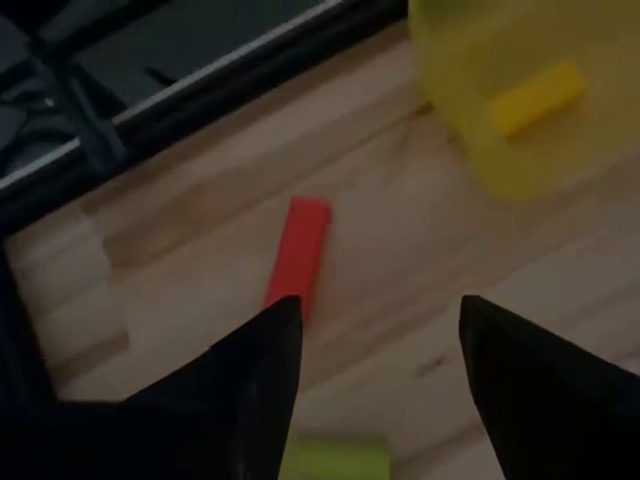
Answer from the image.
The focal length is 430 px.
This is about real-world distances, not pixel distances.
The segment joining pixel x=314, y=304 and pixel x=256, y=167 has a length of 94 millimeters.
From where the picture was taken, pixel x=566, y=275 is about 235 millimeters away.
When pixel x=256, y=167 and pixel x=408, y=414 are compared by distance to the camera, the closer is pixel x=408, y=414.
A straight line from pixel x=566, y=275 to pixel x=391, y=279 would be 98 millimeters long.
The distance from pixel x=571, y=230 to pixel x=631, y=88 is 96 millimeters.
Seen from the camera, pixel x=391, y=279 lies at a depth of 249 millimeters.
